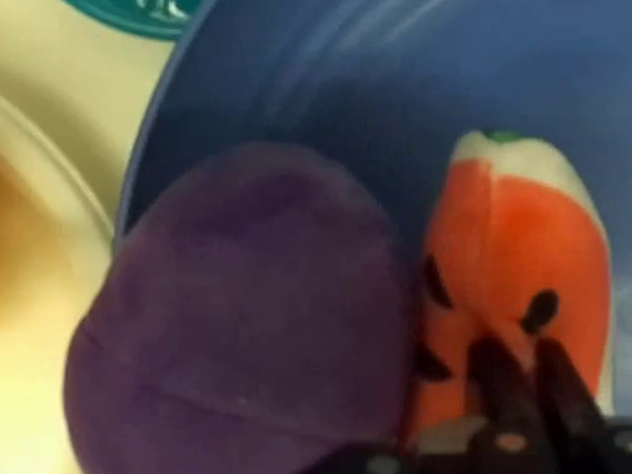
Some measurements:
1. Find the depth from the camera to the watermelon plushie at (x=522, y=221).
around 16.1cm
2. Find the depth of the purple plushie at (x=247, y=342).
around 15.7cm
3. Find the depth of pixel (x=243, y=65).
around 19.4cm
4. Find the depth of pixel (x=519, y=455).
around 12.2cm
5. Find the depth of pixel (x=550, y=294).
around 16.0cm
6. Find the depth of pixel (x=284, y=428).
around 15.7cm
